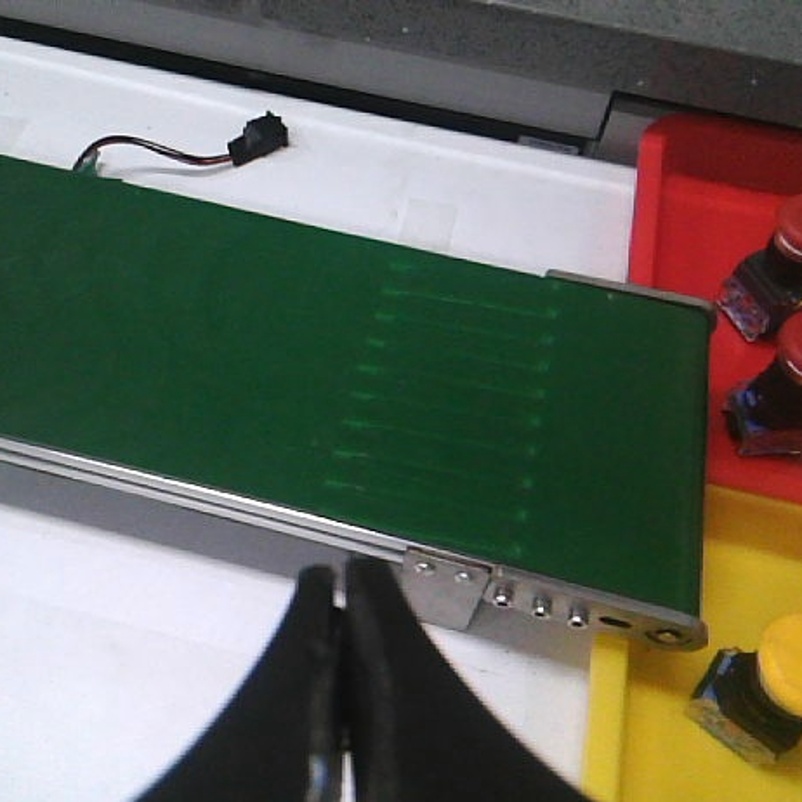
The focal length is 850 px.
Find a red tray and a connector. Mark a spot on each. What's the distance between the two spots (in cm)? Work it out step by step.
Red tray: pixel (714, 174), depth ≈ 52.9 cm
Connector: pixel (262, 138), depth ≈ 53.9 cm
Difference in the image plane ≈ 27.9 cm
Depth difference = 53.9 - 52.9 = 1.0 cm
Distance = √(difference in the image plane² + depth difference²) = √(27.9² + 1.0²) = 27.9 cm
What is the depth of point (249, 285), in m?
0.392
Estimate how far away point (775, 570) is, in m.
0.396
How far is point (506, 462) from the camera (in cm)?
34.6
